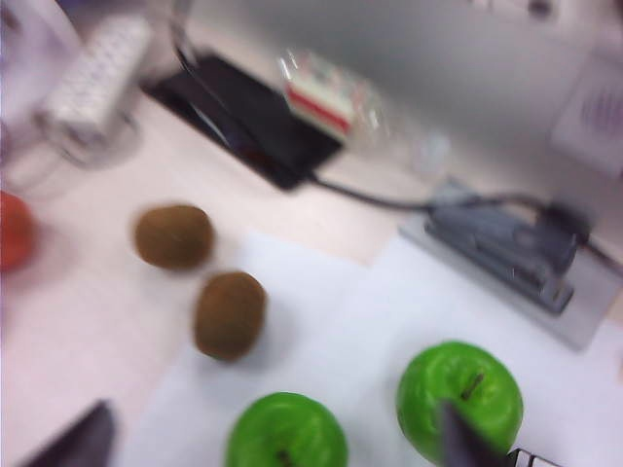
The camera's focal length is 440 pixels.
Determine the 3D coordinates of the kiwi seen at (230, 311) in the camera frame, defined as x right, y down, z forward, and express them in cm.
[-6.6, 6.1, 33.7]
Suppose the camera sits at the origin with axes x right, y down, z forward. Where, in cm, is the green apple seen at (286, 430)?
[-1.8, 12.0, 26.8]
